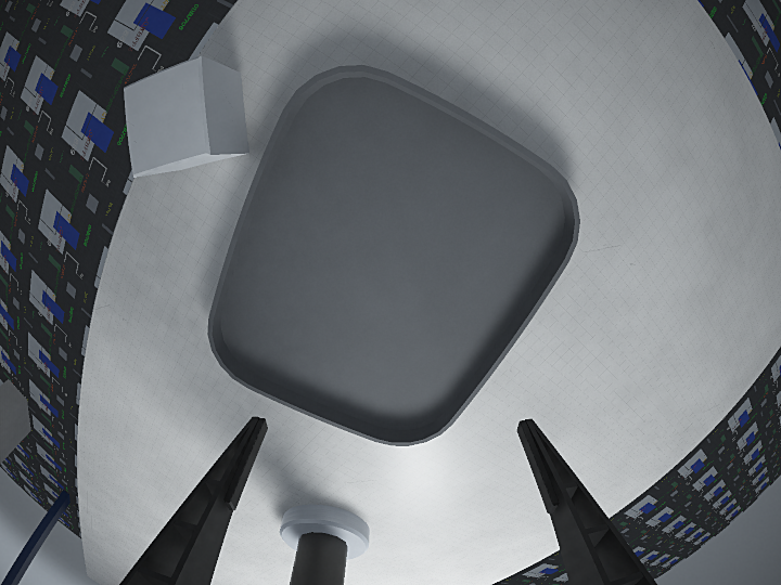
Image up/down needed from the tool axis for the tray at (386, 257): Up
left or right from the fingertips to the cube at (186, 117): Left
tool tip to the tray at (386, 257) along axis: 10.9 centimetres
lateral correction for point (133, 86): Left
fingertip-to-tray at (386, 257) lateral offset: 0.4 centimetres to the left
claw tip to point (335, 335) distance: 11.8 centimetres
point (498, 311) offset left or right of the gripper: 6.3 centimetres to the right
